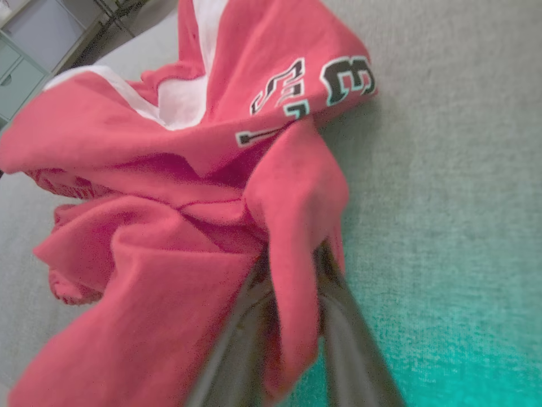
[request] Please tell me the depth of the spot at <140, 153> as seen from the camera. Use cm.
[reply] about 11.1 cm
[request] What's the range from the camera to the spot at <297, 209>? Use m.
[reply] about 0.079 m
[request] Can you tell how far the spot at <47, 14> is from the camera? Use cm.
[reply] about 198.3 cm
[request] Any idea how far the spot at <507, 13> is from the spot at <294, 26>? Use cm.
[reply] about 9.1 cm
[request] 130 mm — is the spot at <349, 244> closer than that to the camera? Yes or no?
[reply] yes
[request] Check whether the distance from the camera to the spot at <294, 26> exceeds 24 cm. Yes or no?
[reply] no
